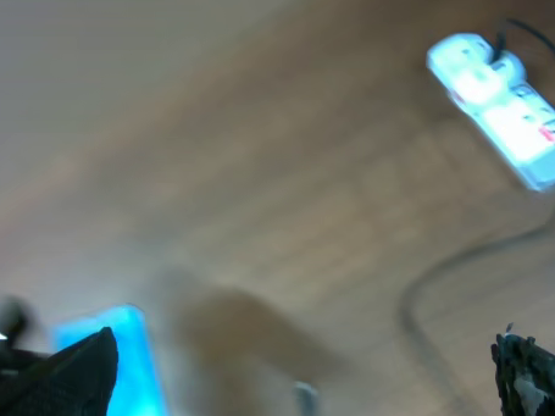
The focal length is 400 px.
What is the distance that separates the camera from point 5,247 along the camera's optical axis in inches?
23.93

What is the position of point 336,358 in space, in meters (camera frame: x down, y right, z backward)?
(0.156, 0.061, -0.407)

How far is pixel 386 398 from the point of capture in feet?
1.244

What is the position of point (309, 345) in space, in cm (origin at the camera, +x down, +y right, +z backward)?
(14.7, 3.4, -42.0)

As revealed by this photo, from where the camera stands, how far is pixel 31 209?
617mm

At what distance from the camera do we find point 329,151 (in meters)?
0.489

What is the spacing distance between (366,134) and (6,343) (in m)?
0.414

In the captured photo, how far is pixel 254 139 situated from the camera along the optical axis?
53.1 cm

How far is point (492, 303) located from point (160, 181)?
0.435 m

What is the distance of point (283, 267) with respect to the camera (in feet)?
1.502

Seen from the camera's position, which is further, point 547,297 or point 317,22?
point 317,22

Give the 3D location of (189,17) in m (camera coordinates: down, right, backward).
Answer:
(-0.260, -0.119, -0.548)

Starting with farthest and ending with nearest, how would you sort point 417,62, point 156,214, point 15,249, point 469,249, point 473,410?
point 15,249
point 156,214
point 417,62
point 469,249
point 473,410

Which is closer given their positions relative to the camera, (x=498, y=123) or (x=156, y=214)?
(x=498, y=123)

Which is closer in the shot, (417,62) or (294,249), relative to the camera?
(294,249)

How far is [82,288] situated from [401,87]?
0.490 m

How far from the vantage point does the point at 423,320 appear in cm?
39.1

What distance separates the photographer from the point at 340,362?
40.3cm

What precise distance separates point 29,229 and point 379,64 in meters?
0.551

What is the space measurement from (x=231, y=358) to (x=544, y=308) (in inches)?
12.84

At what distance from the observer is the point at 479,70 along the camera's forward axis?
0.397 metres

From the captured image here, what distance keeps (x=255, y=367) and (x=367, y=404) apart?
124 millimetres

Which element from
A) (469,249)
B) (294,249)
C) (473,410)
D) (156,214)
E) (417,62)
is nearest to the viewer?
(473,410)
